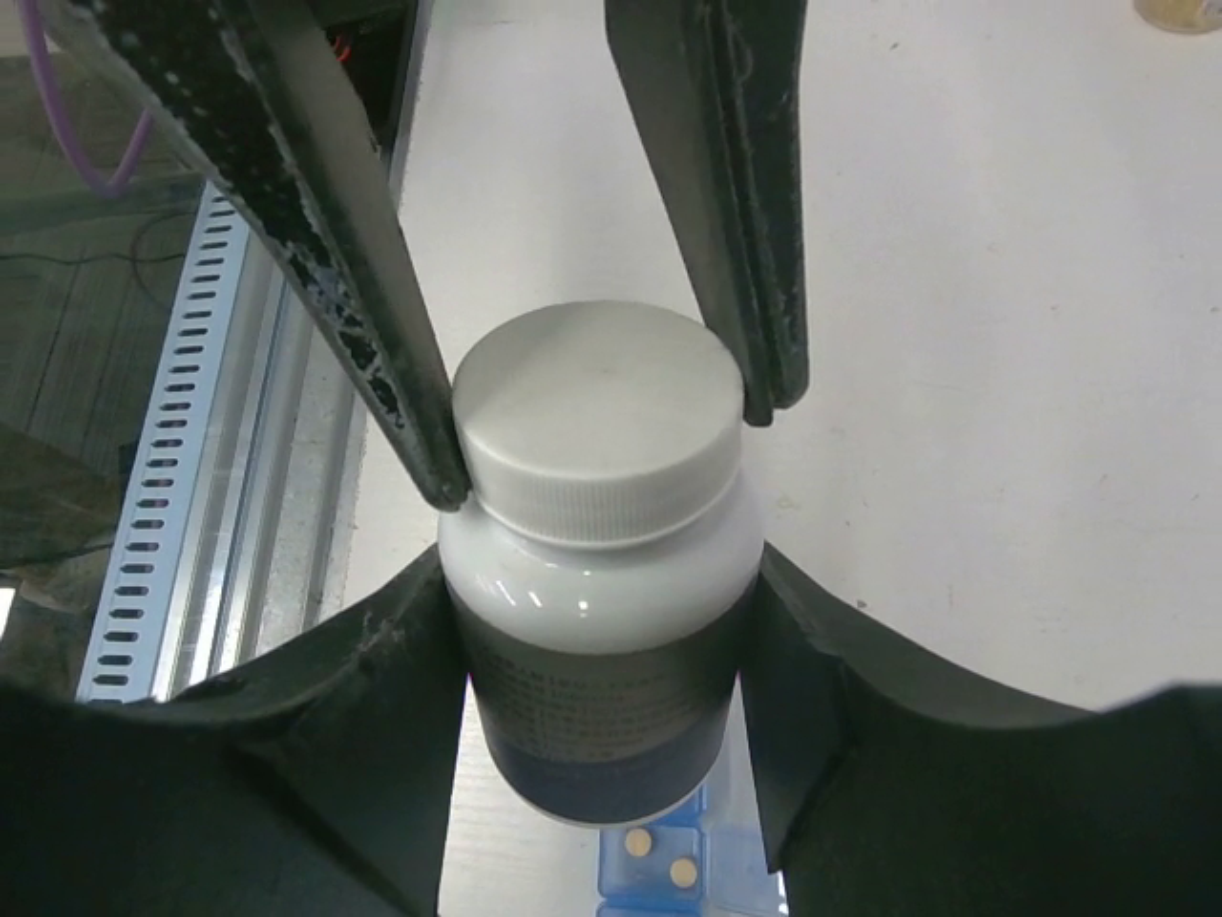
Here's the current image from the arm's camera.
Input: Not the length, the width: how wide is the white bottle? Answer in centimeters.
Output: ~4.7 centimetres
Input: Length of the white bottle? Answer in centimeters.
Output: ~8.9 centimetres
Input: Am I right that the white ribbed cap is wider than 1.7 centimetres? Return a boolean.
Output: true
